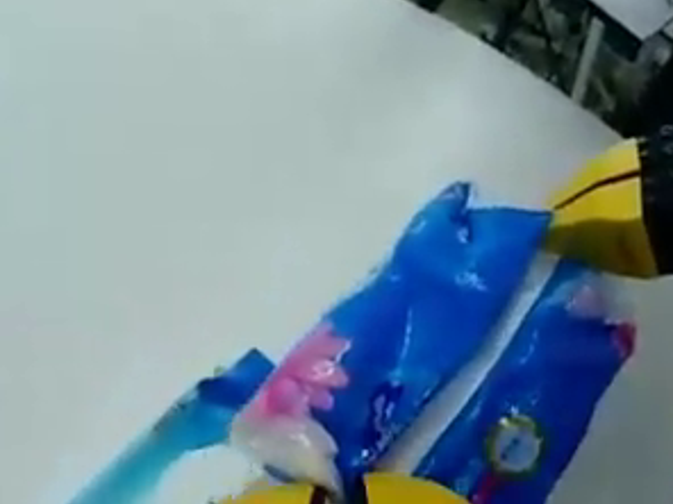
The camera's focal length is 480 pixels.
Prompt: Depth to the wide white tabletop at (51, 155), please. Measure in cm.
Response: approx. 26.4 centimeters

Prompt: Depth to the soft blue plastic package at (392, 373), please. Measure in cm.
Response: approx. 11.9 centimeters

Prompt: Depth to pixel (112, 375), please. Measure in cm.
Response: approx. 20.3 centimeters

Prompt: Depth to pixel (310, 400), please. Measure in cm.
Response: approx. 10.7 centimeters

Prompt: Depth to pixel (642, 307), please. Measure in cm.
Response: approx. 30.5 centimeters

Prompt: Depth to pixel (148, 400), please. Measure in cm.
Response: approx. 20.1 centimeters

